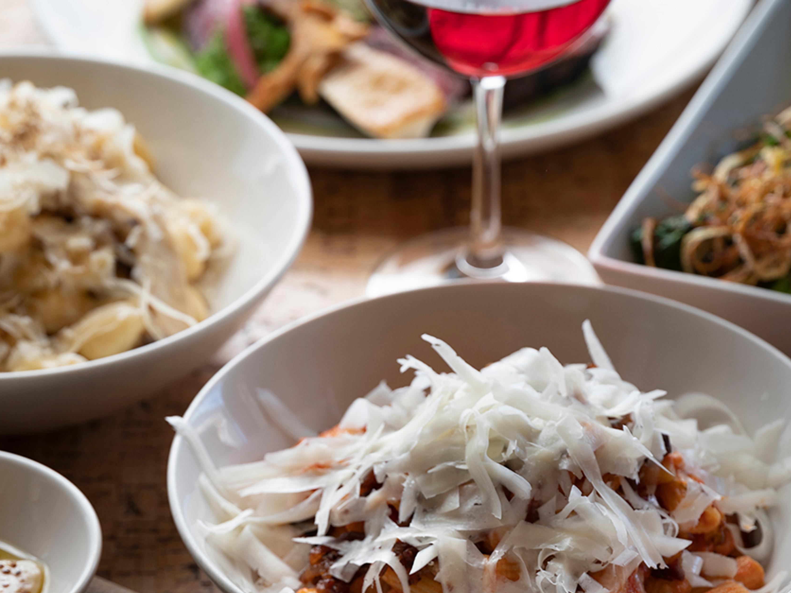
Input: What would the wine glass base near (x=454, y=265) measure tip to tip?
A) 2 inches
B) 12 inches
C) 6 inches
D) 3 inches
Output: D
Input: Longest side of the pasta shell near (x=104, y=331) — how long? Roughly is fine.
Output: 1 inch
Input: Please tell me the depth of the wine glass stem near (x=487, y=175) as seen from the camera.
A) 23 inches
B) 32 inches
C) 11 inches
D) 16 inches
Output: A
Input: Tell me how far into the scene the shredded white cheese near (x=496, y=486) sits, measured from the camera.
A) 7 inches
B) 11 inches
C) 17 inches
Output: C
